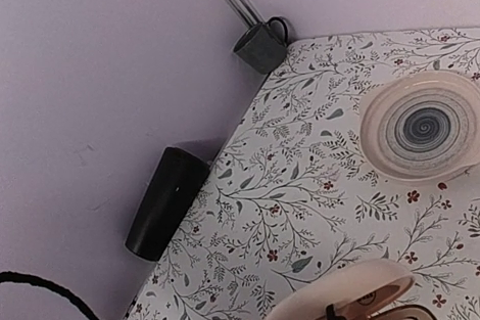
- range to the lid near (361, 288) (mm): 94
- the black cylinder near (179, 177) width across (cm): 8.3
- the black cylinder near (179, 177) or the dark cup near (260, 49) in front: black cylinder
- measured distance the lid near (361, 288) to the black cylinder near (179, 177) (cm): 55.9
